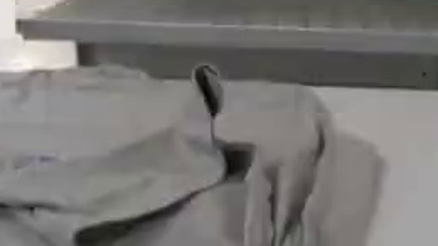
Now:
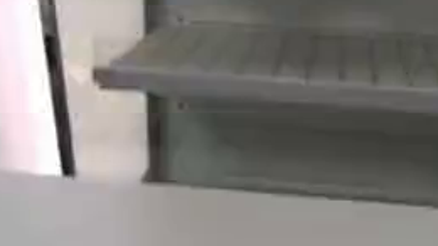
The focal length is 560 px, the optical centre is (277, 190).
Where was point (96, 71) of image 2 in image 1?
[20, 23]
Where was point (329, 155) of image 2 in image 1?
hidden
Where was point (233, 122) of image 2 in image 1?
[161, 76]
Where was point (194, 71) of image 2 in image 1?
[111, 20]
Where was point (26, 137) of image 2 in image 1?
out of view
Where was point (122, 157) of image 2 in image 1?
hidden
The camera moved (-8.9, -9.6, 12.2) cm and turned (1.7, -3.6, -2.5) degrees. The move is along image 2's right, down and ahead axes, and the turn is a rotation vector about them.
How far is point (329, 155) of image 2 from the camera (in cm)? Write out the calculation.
In image 1: hidden, so can't triangulate
Depth by eye ≈ 133.8 cm
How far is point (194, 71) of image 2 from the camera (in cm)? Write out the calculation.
In image 1: (111, 20)
Lens distortion: small
With the camera's turn undone = (111, 20) rotated by (-1.7, 3.6, 2.5) degrees = (157, 34)
Shift in x = 157 − 194 = -37 px
Pixels from centre = 157 − 277 = -120 px
Depth = (focal length × move right − pixels from centre × move ahead) / shift = (560 × (-8.9) − (-120) × 12.2) / (-37) = (-4984 − (-1464)) / (-37) = -3520 / (-37) = 95.1 cm
